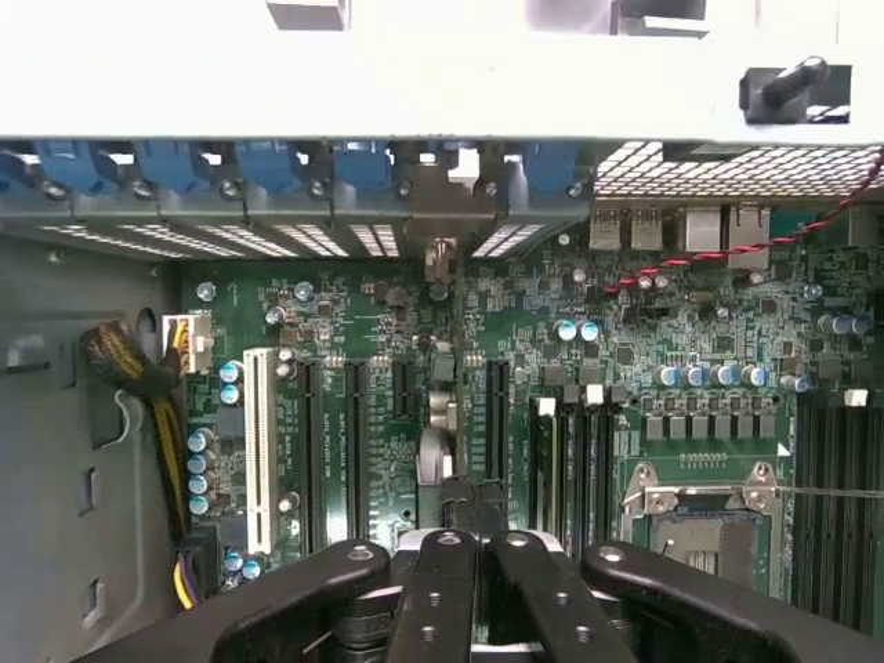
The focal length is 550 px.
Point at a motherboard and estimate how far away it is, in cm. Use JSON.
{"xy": [658, 413], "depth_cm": 24.4}
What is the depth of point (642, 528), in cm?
24.5
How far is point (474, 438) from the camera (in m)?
0.241
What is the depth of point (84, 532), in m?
0.177
